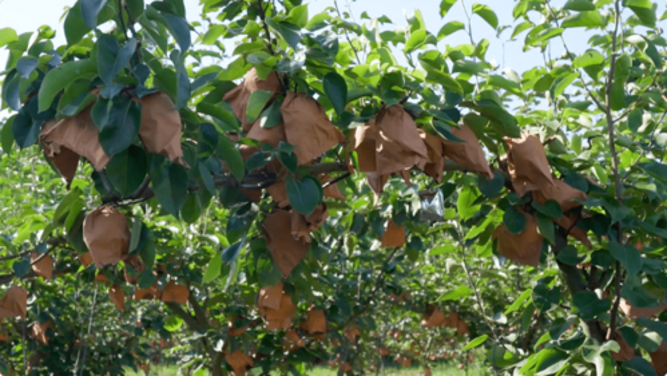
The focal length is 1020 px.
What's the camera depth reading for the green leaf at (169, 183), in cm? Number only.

221

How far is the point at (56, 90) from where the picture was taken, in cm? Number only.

204

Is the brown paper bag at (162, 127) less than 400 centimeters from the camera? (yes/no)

yes

